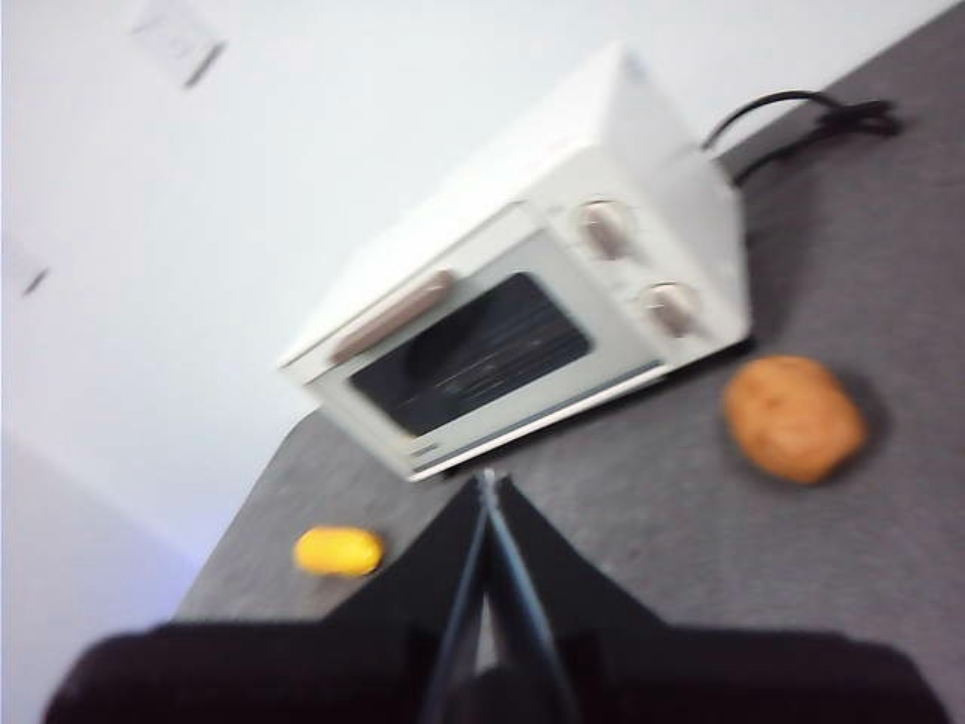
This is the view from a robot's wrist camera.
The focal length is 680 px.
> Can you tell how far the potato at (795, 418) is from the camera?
~36.5 centimeters
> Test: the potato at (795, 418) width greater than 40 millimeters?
yep
